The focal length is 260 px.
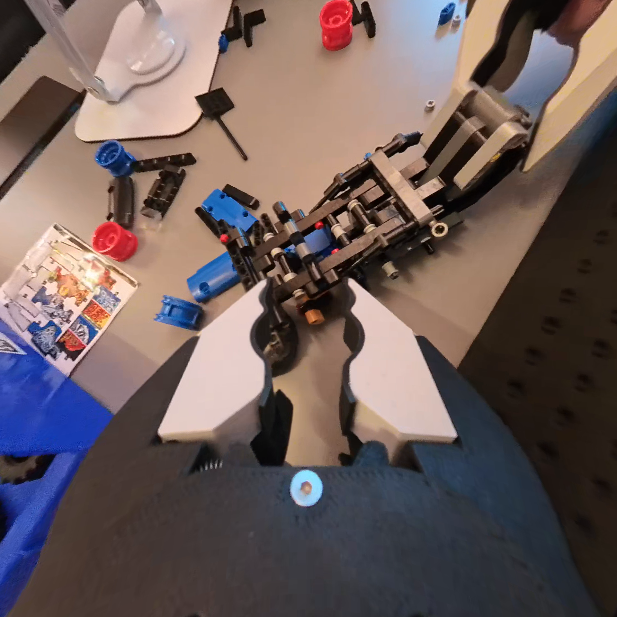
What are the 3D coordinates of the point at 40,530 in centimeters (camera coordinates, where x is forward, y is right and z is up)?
(15.0, -15.5, -12.8)

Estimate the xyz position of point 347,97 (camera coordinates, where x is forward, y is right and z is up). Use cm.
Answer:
(24.3, 3.7, 19.8)

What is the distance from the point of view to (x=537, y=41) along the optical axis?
0.711 ft

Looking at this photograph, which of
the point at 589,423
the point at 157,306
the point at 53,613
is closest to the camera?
the point at 53,613

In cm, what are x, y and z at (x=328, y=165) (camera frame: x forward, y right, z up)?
(22.9, 1.8, 12.7)

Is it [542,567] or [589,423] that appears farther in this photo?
[589,423]

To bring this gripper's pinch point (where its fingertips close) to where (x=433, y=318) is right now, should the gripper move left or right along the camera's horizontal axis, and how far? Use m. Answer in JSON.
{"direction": "right", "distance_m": 0.087}

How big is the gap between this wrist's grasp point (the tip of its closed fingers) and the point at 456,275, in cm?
11.1

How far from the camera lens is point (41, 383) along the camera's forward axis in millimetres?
193

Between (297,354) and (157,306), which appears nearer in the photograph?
(297,354)

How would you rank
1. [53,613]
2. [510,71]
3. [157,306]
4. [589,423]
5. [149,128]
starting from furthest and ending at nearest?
[149,128] > [157,306] > [510,71] > [589,423] > [53,613]

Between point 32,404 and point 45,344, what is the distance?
0.342 ft

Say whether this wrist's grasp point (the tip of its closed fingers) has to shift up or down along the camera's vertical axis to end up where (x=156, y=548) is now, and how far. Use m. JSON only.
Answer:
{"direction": "down", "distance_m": 0.054}

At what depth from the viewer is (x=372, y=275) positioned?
19.7 centimetres

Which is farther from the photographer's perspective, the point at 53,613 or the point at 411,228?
the point at 411,228

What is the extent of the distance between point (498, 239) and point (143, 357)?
0.958 feet

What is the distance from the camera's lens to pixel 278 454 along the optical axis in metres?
0.176

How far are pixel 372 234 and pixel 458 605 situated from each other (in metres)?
0.142

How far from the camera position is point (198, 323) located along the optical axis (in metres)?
0.215

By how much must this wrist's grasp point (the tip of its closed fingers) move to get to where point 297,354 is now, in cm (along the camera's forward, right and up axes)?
(4.2, -0.8, -5.0)

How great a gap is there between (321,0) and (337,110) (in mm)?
155

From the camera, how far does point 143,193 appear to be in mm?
264

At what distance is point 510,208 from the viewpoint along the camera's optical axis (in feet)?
0.619

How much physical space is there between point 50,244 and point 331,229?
0.999 feet

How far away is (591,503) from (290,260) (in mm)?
200

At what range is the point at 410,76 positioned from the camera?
0.769ft

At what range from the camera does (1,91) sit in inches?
14.39
